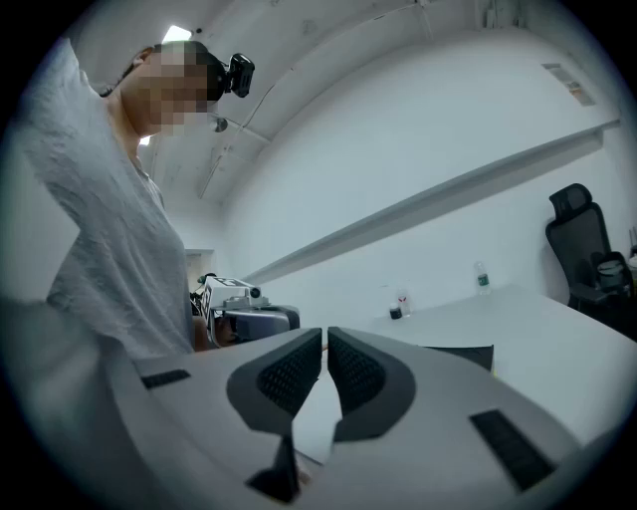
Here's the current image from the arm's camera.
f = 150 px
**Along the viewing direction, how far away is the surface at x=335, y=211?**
1.1 m.

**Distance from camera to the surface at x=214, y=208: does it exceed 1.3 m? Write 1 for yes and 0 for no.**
1

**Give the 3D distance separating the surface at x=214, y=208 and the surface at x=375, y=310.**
3.0 m.

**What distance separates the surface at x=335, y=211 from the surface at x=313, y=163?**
0.5 m.

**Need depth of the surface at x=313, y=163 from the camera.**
1.2 m.

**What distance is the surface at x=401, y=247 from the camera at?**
1.0 m.

